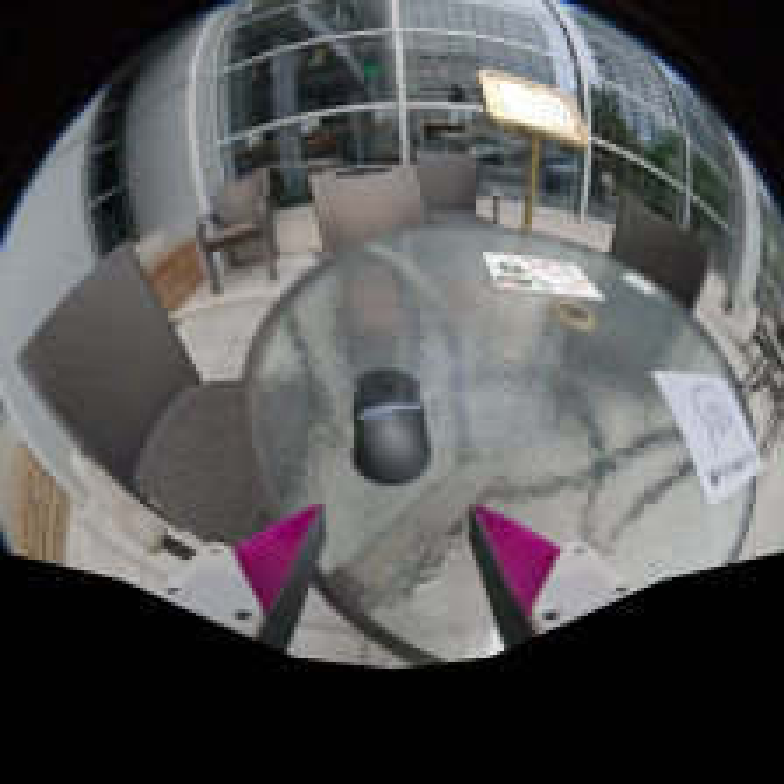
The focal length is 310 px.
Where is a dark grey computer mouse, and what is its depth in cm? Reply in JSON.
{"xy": [386, 428], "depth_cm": 23.1}
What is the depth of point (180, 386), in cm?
81.4
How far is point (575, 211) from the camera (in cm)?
228.9
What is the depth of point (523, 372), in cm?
31.9
